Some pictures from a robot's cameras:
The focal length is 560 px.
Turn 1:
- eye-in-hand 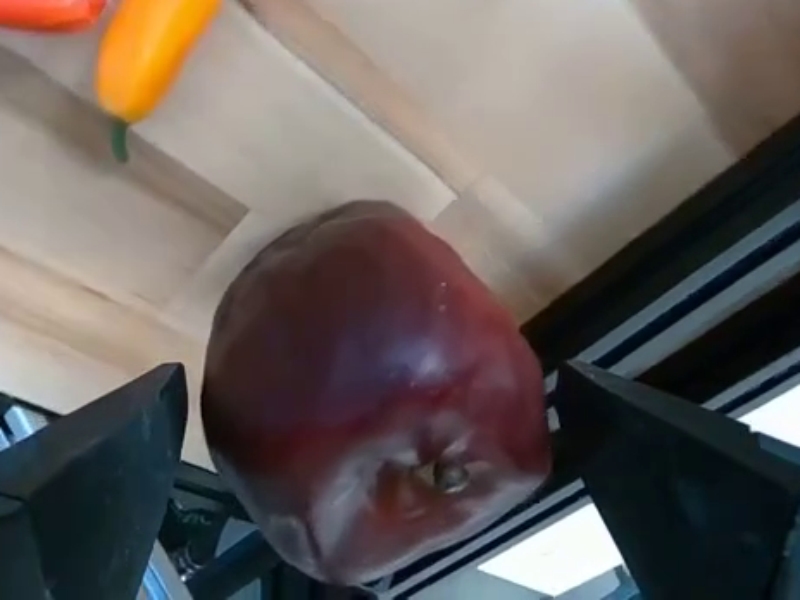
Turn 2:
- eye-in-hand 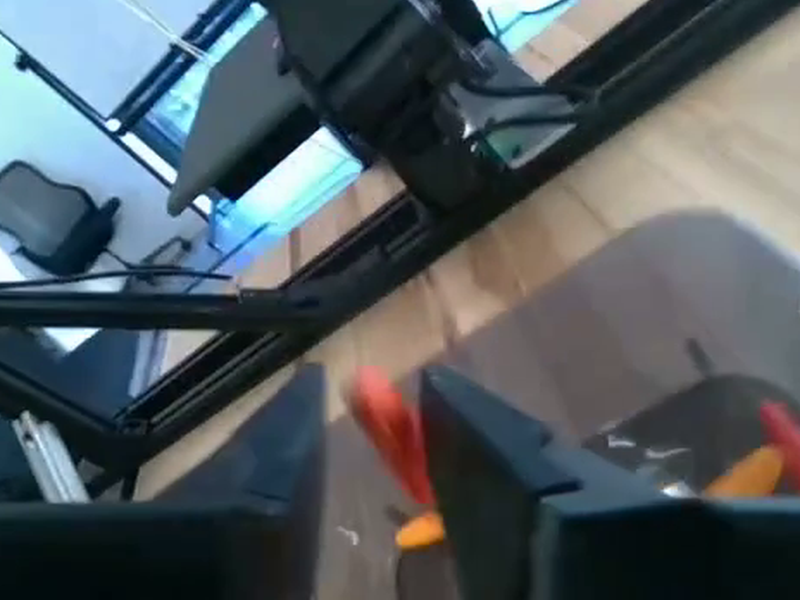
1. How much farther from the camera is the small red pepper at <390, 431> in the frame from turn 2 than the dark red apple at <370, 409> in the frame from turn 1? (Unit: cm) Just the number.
2.8
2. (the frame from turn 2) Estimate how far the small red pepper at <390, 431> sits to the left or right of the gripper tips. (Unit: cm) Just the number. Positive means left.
-0.2
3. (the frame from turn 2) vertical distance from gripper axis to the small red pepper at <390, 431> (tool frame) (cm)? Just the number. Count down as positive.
+1.4
